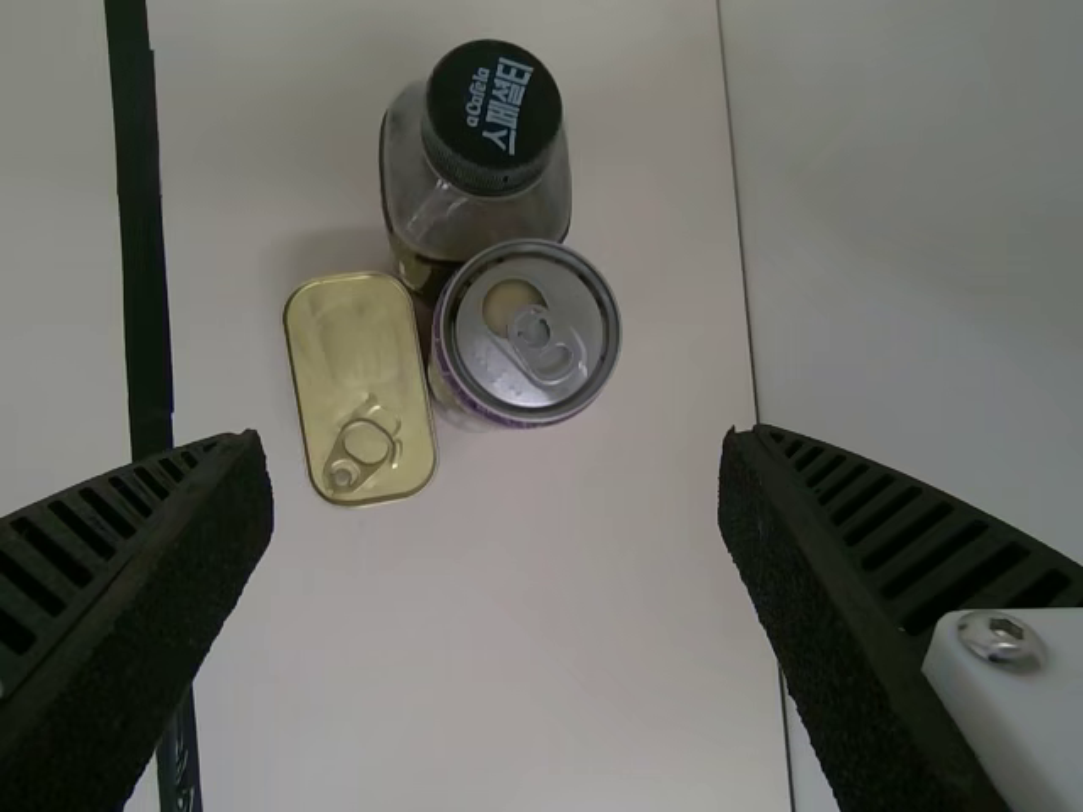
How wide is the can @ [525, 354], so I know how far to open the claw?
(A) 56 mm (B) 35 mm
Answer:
(A) 56 mm
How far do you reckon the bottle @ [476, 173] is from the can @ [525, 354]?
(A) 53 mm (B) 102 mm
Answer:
(A) 53 mm
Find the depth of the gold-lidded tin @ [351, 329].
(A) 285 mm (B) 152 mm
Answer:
(A) 285 mm
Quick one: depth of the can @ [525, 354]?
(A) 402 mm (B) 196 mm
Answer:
(B) 196 mm
